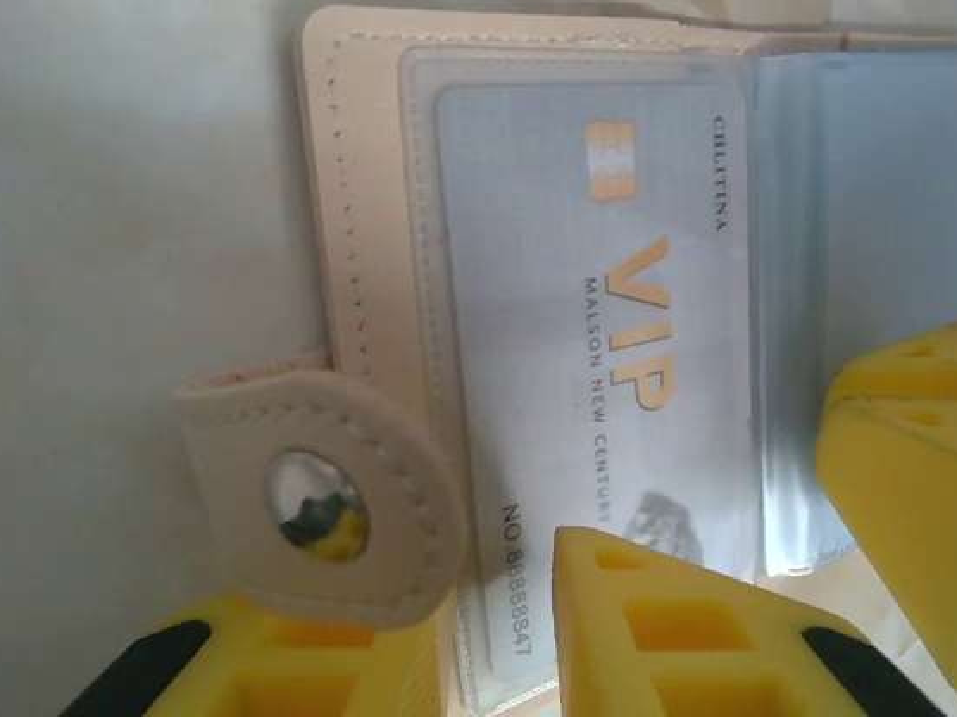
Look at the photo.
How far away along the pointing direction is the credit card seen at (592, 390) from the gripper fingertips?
roughly 16 millimetres

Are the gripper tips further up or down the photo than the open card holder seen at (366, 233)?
down

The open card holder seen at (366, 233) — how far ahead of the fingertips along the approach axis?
roughly 14 millimetres

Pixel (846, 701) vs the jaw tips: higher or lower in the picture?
lower

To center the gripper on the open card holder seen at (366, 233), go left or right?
left

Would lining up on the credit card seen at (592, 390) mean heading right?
yes

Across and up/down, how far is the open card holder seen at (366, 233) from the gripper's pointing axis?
left: 18 millimetres, up: 42 millimetres

